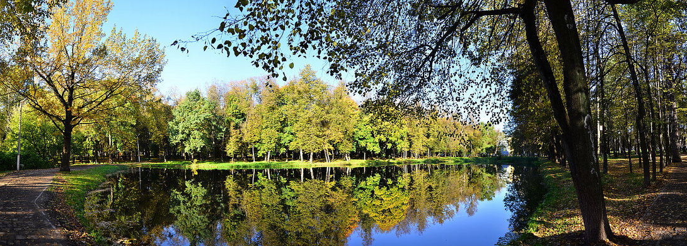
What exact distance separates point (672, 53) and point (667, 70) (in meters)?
3.16

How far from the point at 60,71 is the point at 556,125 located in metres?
27.8

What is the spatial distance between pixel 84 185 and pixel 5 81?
28.8 ft

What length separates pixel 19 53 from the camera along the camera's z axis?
20830mm

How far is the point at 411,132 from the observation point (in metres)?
48.4

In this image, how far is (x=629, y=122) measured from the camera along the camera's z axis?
2502 centimetres

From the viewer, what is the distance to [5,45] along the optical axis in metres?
16.7

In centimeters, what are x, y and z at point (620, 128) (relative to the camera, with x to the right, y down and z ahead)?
(2827, 61, 3566)

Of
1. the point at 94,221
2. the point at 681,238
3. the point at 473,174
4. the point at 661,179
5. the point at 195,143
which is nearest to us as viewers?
the point at 681,238

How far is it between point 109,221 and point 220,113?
44.9 m

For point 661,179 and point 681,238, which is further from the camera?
point 661,179

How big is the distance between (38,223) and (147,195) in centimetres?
1219

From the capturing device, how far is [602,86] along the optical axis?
55.7 ft

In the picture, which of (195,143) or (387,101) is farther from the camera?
(195,143)

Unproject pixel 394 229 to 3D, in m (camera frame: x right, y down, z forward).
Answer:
(1.99, 4.21, 13.83)

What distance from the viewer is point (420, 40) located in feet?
29.5

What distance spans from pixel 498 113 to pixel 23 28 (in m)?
14.8

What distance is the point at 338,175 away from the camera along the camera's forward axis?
117ft

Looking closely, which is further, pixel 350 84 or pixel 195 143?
pixel 195 143

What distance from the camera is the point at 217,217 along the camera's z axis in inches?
599

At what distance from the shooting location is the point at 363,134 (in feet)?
194

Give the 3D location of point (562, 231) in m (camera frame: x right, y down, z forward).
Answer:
(5.92, 2.94, 9.47)

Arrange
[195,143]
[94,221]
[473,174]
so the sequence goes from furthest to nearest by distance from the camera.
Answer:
[195,143], [473,174], [94,221]
